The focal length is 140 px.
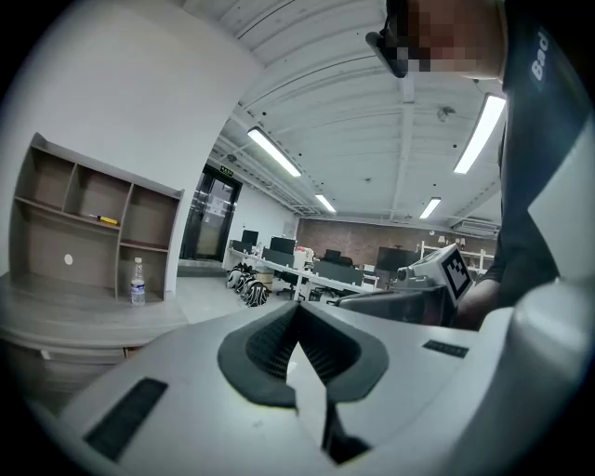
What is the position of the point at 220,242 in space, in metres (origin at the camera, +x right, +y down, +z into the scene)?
(-2.098, 0.195, 3.607)

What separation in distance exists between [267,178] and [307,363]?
12.222 ft

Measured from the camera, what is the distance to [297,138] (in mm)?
2076

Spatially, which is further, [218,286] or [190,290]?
[218,286]

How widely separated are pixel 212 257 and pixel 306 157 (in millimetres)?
3405

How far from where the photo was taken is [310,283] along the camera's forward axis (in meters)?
2.871

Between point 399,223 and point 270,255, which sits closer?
point 270,255

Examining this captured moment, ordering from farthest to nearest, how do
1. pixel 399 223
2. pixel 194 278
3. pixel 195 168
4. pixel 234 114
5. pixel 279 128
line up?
pixel 399 223
pixel 194 278
pixel 279 128
pixel 234 114
pixel 195 168

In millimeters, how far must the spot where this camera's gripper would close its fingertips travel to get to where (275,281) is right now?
4203

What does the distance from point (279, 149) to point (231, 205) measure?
2535mm

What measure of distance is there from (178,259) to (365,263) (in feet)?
16.440

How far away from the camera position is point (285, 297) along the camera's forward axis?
3016mm

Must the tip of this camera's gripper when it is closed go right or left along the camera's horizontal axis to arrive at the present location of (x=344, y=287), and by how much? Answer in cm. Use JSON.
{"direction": "right", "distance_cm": 72.9}

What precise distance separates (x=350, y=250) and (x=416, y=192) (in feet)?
9.443

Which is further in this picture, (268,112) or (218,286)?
(218,286)

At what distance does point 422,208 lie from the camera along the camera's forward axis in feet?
10.406

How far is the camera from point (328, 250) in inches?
199.62

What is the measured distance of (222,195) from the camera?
3466 millimetres

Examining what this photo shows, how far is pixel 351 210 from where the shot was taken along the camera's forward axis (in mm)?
4664

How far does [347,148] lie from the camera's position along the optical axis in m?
2.032

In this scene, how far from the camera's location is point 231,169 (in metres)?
2.900

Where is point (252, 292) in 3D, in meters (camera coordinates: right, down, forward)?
(-0.747, 0.980, 2.227)

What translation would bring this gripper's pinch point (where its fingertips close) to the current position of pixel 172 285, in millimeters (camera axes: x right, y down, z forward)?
(-777, 263, 561)

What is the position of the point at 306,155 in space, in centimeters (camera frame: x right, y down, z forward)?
(19.8, -155.3, 250.0)

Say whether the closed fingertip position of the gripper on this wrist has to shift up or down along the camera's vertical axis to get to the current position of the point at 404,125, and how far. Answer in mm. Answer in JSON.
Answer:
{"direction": "up", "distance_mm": 1300}

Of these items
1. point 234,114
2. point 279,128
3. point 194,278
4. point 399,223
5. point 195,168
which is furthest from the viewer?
point 399,223

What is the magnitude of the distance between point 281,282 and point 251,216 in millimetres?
2236
